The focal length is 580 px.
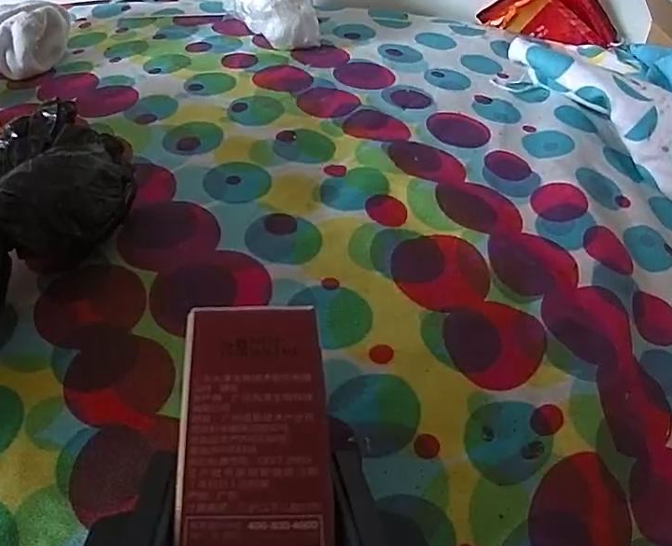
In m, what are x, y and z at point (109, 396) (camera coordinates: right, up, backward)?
(-0.058, -0.032, -0.138)

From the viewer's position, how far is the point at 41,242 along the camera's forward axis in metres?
0.146

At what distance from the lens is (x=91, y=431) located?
0.426ft

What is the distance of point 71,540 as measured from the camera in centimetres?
11.0

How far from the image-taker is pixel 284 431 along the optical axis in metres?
0.103

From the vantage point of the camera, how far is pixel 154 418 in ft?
0.443

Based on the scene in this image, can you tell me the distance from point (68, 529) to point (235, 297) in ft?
0.265

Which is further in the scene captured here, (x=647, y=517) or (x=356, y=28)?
(x=356, y=28)

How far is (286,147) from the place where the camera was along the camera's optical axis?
0.222 m

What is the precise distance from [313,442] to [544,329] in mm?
93

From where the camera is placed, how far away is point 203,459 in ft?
0.320

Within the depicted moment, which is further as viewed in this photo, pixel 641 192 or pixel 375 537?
pixel 641 192

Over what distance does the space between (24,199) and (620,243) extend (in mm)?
201

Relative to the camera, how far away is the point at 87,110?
0.238 meters

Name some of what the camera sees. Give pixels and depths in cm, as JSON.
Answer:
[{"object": "dark red box", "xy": [256, 456], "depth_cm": 9.9}]

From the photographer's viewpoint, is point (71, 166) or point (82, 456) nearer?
point (82, 456)

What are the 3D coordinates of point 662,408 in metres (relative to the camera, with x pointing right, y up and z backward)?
(0.100, -0.038, -0.150)

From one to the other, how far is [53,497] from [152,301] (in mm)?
65
